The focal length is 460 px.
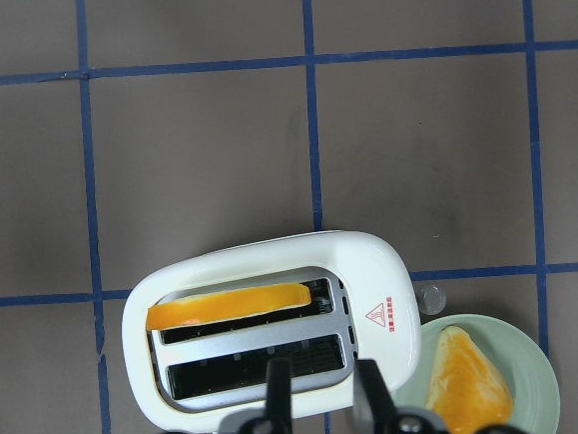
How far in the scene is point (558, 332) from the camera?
1.656 ft

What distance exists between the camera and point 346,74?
0.497 meters

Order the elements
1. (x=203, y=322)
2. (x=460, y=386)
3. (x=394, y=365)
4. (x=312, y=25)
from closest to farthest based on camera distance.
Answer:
(x=203, y=322), (x=394, y=365), (x=460, y=386), (x=312, y=25)

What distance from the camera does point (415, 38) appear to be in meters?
0.496

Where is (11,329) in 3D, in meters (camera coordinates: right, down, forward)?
(-0.304, 0.123, 0.506)

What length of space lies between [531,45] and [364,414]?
0.497 metres

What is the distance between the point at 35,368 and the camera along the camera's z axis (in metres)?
0.507

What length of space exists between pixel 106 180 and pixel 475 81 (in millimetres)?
414

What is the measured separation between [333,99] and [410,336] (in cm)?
27.1

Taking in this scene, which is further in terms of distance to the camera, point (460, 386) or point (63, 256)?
point (63, 256)

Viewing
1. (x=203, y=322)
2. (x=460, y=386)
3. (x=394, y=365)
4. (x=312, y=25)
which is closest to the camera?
(x=203, y=322)

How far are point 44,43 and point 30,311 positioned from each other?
29.1 cm

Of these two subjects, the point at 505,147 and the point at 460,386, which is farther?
the point at 505,147

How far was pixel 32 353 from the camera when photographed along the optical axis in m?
0.507

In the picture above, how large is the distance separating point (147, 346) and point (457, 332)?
31.5cm

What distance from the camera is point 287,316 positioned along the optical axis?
13.75 inches

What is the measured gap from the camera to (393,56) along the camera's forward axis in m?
0.497

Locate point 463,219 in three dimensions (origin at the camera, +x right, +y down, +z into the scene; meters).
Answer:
(0.191, 0.003, 0.502)

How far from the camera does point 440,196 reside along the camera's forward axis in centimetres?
50.1

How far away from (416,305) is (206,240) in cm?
24.6

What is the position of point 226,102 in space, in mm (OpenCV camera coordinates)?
(-68, -123, 498)

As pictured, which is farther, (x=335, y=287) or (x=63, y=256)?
(x=63, y=256)

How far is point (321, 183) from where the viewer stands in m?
0.501
